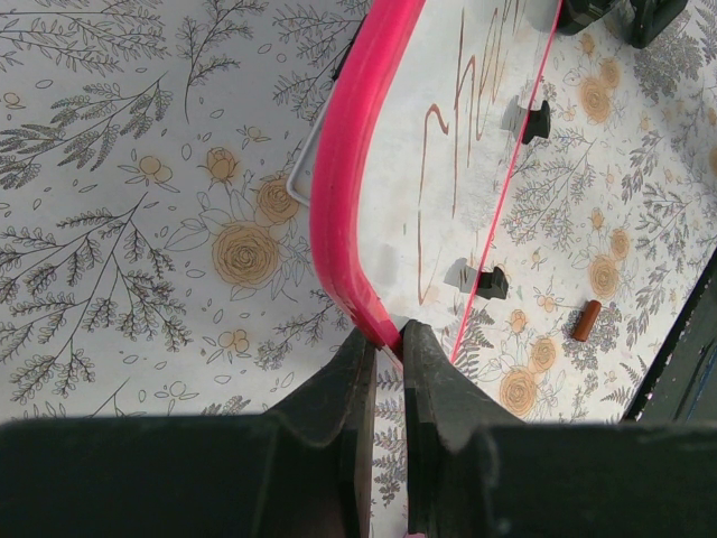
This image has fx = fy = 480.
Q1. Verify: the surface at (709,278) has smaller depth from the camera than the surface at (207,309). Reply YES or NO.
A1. NO

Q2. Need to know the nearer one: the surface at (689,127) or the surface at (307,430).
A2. surface at (307,430)

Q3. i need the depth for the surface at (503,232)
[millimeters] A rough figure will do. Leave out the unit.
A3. 384

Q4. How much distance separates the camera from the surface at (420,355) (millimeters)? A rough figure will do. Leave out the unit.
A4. 107

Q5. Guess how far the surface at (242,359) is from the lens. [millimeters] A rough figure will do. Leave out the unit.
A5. 291

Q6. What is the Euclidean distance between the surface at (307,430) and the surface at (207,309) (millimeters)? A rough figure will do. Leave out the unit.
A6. 232

